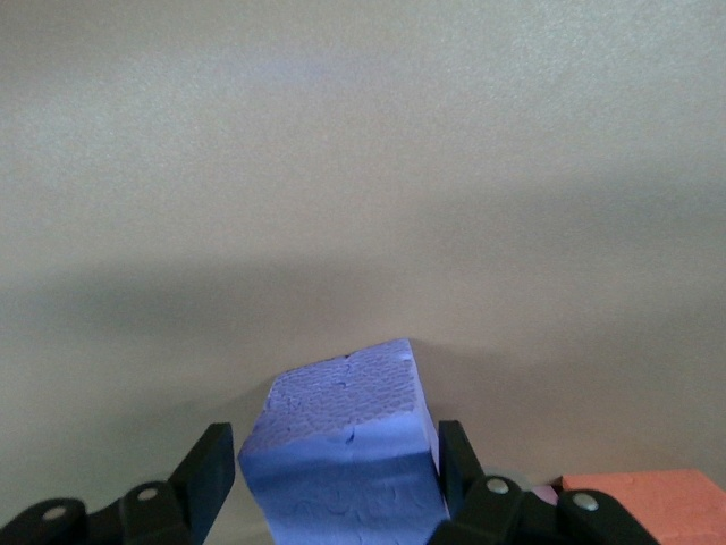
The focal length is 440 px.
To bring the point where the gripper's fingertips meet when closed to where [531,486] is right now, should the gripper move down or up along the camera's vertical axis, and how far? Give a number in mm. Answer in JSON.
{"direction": "down", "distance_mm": 37}

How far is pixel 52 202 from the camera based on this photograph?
0.178 metres

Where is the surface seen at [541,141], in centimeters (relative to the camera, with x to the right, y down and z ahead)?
(6.6, -5.0, 16.4)

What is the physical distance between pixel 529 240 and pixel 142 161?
0.512 feet

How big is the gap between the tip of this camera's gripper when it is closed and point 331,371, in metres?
0.024

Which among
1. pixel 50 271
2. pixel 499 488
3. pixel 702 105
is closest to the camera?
pixel 499 488

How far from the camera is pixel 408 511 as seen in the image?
0.452 feet

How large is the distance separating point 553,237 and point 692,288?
0.200 feet

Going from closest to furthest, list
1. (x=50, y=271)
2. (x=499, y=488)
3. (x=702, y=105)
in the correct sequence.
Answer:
(x=499, y=488)
(x=702, y=105)
(x=50, y=271)

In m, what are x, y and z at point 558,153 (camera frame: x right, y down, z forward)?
(0.073, -0.045, 0.165)

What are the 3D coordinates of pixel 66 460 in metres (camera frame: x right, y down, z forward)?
(-0.143, 0.089, 0.208)

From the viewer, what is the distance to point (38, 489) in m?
0.212

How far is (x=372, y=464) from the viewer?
0.445 feet

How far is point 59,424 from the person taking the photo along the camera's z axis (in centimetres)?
20.3

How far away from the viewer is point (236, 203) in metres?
0.175

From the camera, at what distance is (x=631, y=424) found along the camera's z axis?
0.190 meters

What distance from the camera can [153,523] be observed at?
0.095m

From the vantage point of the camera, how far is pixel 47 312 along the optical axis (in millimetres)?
190

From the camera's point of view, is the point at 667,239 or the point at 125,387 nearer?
the point at 667,239

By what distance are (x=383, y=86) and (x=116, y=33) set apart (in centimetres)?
10.2

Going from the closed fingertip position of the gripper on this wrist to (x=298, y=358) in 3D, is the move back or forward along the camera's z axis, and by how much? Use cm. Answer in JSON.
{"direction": "forward", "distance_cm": 2.5}

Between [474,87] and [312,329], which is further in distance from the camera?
[312,329]

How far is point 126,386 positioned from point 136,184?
0.298 feet

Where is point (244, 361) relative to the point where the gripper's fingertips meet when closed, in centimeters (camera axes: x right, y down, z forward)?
(-4.2, -2.2, 2.7)

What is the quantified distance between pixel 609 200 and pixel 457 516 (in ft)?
0.433

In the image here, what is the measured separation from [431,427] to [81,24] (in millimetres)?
200

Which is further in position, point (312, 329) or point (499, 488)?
point (312, 329)
